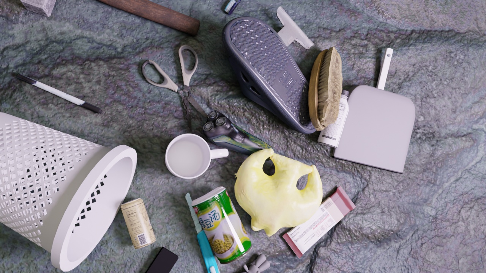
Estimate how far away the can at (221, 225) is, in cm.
62.1
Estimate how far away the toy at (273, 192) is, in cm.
64.7
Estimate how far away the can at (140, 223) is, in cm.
60.4
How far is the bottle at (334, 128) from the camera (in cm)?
69.7
